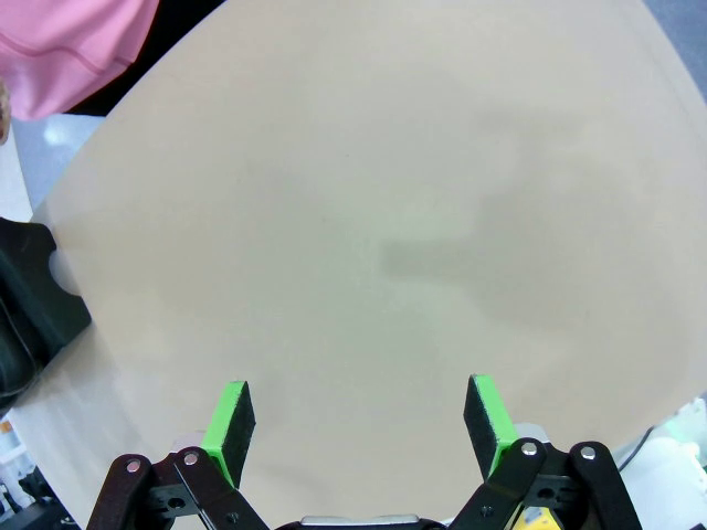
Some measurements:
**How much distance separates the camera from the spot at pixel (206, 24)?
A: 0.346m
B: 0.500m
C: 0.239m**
A

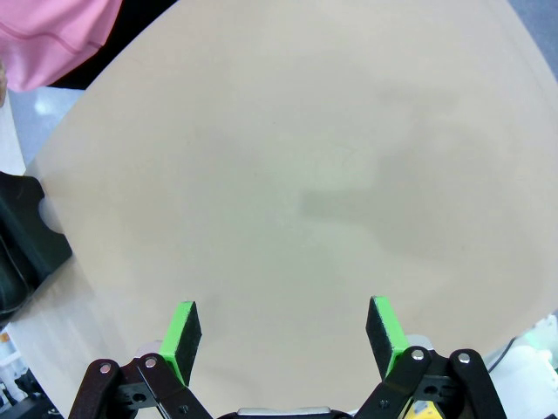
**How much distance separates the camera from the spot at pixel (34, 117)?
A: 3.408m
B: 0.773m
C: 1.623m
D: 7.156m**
C

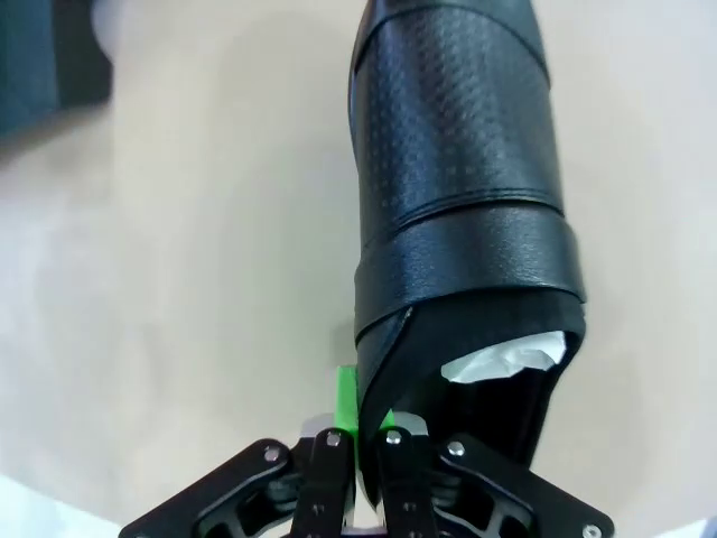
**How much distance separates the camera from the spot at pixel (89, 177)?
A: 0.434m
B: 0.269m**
B

